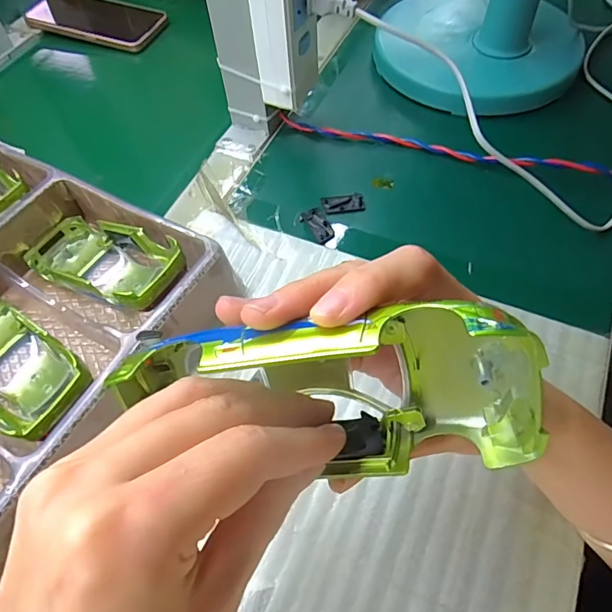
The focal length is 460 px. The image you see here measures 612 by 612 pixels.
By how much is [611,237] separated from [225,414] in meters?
0.339

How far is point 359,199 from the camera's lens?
37.7 cm

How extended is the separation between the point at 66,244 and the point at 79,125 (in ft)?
1.100

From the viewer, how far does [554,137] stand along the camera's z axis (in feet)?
1.329

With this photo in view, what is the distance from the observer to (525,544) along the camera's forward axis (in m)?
0.245

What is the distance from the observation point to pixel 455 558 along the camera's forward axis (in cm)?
24.2

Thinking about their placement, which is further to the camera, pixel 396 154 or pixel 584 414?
pixel 396 154

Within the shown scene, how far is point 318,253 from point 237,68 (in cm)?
16.9

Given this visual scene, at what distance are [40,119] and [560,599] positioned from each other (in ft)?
2.266

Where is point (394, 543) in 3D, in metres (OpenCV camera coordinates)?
(0.047, 0.127, 0.247)

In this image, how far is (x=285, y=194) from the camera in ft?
1.267

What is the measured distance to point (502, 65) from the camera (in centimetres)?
43.5

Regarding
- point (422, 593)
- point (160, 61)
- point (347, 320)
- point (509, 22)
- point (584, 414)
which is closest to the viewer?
point (347, 320)

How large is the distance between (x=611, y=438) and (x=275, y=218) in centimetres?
26.5

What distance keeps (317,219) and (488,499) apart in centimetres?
22.9

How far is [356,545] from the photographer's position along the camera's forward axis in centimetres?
24.8

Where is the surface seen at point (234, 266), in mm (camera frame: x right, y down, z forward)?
(-54, -30, 349)

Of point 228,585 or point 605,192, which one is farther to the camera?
point 605,192

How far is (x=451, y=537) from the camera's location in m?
0.247

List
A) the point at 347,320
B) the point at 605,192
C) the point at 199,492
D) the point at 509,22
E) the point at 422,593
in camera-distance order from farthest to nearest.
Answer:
the point at 509,22, the point at 605,192, the point at 422,593, the point at 347,320, the point at 199,492

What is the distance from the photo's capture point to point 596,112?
0.420m

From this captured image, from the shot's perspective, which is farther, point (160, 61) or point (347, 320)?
point (160, 61)

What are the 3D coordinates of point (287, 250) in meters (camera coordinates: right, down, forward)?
(-0.014, -0.042, 0.353)
